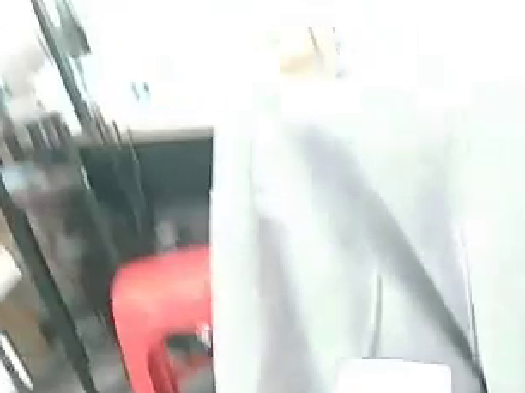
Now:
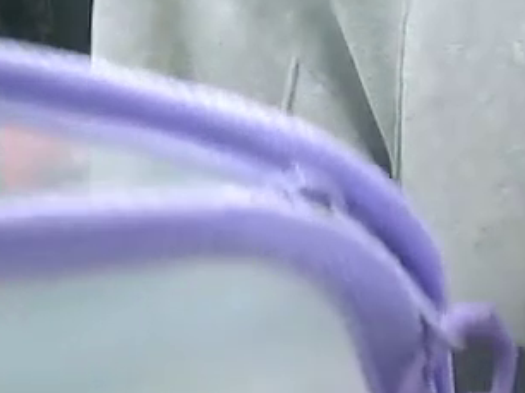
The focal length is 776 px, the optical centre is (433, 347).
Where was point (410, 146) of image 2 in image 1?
[485, 336]
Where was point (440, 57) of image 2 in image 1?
[501, 269]
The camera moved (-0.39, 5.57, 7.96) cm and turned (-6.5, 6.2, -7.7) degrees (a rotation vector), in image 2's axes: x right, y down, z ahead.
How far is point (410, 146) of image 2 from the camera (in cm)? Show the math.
Match in image 1: (485, 336)
Lens distortion: small
With the camera's turn undone = (485, 336) rotated by (6.5, -6.2, 7.7) degrees = (408, 249)
Parallax in y = 249 - 146 = 103 px
Pixels from centre = 249 - 347 = -98 px
Depth = (focal length · move down - pixels from centre · move ahead) / parallax = (776 · 5.57 - (-98) · 7.96) / 103 = (4322.32 - (-780.08)) / 103 = 5102.4 / 103 = 49.5 cm
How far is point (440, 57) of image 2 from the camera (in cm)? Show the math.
Match in image 1: (501, 269)
Lens distortion: small
With the camera's turn undone = (501, 269) rotated by (6.5, -6.2, 7.7) degrees = (433, 184)
Parallax in y = 184 - 57 = 127 px
Pixels from centre = 184 - 347 = -163 px
Depth = (focal length · move down - pixels from centre · move ahead) / parallax = (776 · 5.57 - (-163) · 7.96) / 127 = (4322.32 - (-1297.48)) / 127 = 5619.8 / 127 = 44.3 cm
